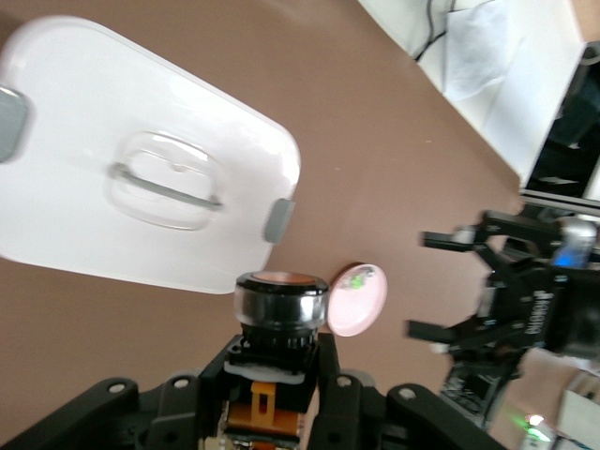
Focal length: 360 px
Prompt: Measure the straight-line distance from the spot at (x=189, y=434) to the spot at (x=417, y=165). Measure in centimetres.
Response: 87.3 cm

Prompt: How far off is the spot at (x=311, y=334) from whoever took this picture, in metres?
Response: 0.136 m

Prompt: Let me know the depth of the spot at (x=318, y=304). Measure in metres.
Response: 0.135 m

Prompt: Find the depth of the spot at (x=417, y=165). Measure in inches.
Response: 34.6 in

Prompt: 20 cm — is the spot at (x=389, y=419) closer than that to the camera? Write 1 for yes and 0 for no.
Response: 1

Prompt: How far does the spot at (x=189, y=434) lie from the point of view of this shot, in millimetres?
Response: 87 mm

